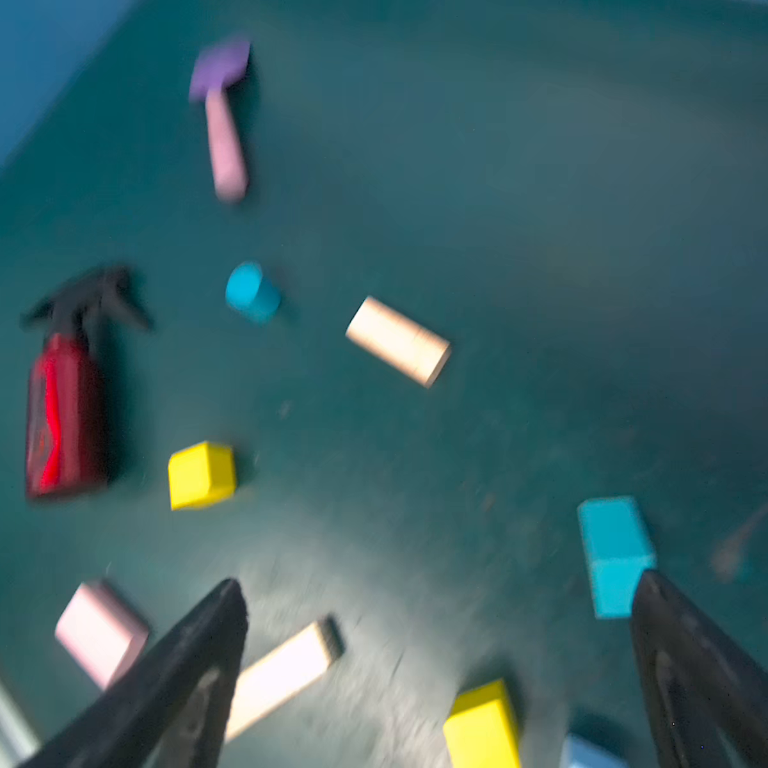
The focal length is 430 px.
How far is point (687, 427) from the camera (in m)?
0.27
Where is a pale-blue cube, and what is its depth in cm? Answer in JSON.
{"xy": [618, 545], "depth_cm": 23.5}
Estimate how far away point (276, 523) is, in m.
0.31
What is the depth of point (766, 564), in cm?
23.7
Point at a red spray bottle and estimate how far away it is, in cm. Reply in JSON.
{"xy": [68, 436], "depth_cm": 32.2}
